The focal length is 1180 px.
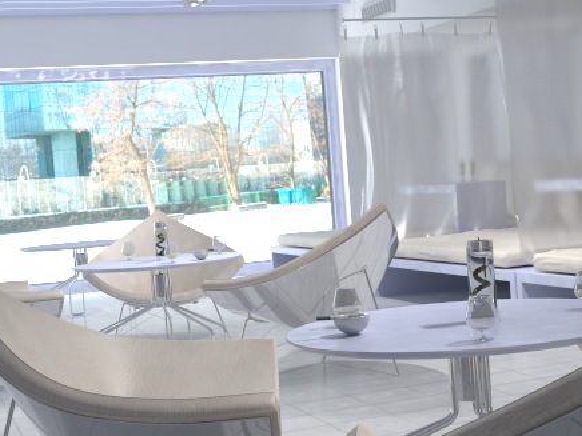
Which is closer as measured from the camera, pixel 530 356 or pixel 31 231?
pixel 530 356

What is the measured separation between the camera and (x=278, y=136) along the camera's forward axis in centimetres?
1297

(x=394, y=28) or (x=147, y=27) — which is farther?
(x=147, y=27)

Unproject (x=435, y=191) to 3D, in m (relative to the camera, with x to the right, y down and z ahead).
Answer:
(1.06, -0.19, 8.57)

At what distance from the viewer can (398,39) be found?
841 centimetres

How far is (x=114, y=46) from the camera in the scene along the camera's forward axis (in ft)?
34.8

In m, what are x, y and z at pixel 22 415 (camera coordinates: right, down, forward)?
(-1.10, 0.81, 4.97)

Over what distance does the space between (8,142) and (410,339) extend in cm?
1011

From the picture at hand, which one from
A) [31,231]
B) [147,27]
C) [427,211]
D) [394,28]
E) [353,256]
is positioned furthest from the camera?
[31,231]

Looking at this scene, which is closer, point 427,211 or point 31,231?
point 427,211

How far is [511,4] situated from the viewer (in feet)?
20.5

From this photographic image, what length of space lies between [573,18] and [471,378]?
13.6 feet

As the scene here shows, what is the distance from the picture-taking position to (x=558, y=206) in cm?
635

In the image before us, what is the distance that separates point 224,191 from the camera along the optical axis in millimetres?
12790

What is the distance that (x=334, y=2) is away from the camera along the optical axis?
1087 cm

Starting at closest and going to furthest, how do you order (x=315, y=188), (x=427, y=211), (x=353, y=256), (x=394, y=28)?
(x=353, y=256)
(x=427, y=211)
(x=394, y=28)
(x=315, y=188)

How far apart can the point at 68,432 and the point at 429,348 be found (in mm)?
745

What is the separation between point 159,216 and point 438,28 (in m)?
3.39

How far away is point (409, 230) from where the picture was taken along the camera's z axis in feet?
27.7

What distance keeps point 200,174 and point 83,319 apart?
4.41 m

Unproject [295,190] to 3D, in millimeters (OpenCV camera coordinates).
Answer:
(57, -309, 13035)

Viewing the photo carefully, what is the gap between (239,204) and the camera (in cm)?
1284

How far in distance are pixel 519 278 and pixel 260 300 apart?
174 centimetres
